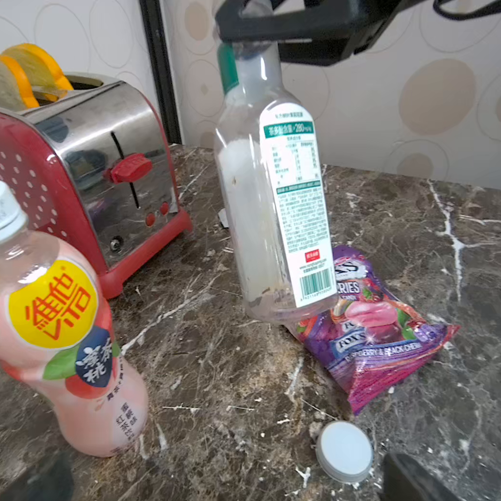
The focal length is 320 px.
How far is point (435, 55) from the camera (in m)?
0.493
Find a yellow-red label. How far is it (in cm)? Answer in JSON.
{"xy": [53, 307], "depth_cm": 16.4}
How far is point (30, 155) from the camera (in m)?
0.296
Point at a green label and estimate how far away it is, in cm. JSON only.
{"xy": [283, 128], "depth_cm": 20.0}
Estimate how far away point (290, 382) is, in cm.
30.0
